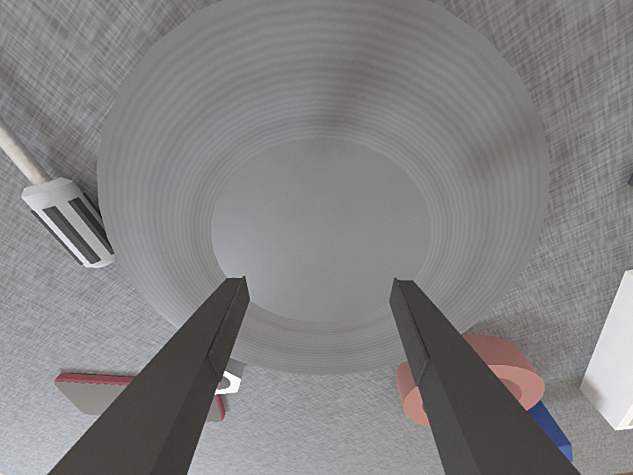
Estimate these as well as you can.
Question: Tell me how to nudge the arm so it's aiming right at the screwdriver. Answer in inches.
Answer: left by 4.9 inches, up by 1.0 inches

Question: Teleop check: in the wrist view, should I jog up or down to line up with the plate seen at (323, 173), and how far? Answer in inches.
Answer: up by 1.5 inches

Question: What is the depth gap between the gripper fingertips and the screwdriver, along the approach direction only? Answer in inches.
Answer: 1.1 inches

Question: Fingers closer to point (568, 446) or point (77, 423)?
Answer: point (568, 446)

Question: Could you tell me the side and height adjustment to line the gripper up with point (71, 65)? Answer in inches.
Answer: left by 4.1 inches, up by 3.2 inches

